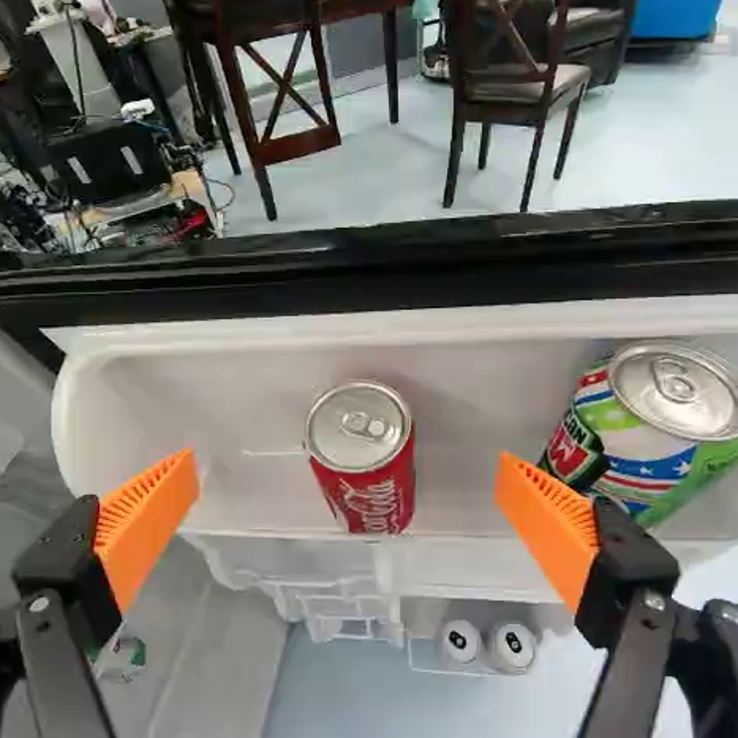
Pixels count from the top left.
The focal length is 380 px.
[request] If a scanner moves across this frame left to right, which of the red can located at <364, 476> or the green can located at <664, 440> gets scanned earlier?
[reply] the red can
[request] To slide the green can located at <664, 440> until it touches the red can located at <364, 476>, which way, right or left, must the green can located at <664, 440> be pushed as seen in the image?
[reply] left
